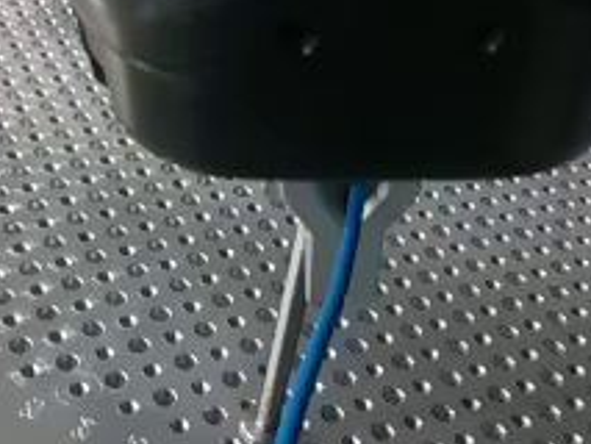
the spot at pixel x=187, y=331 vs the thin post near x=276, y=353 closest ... The thin post near x=276, y=353.
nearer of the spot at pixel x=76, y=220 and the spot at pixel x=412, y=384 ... The spot at pixel x=412, y=384.
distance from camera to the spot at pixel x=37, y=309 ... 33.5 centimetres.
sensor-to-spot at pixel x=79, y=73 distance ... 49.3 centimetres.
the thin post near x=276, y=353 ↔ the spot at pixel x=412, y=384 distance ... 8.3 centimetres.
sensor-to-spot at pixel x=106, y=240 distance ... 37.7 centimetres.
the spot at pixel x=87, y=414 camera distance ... 29.8 centimetres.
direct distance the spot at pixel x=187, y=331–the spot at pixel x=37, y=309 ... 6.0 centimetres.
